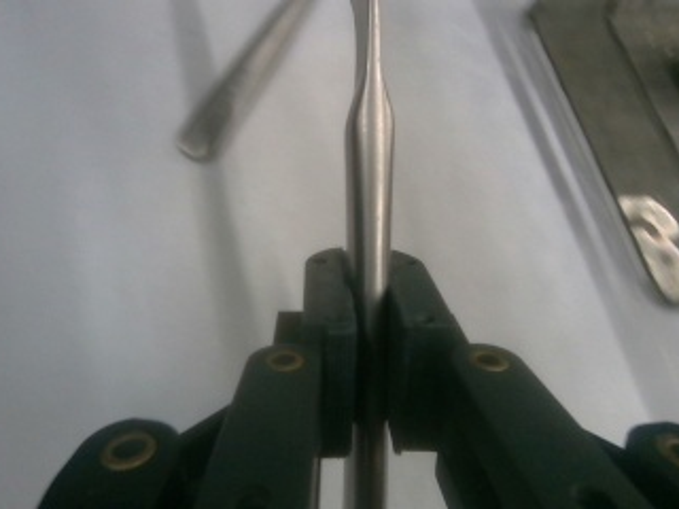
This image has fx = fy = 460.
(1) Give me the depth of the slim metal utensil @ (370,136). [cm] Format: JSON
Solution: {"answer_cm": 8.7}
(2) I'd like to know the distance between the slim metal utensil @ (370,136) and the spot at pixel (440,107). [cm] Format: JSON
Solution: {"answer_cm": 11.0}
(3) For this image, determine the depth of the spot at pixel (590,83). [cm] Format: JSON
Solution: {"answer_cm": 19.2}
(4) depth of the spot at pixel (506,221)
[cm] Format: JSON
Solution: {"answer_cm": 17.6}
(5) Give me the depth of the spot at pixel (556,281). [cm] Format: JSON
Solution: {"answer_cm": 17.4}
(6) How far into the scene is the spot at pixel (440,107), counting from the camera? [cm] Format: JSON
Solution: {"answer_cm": 18.5}
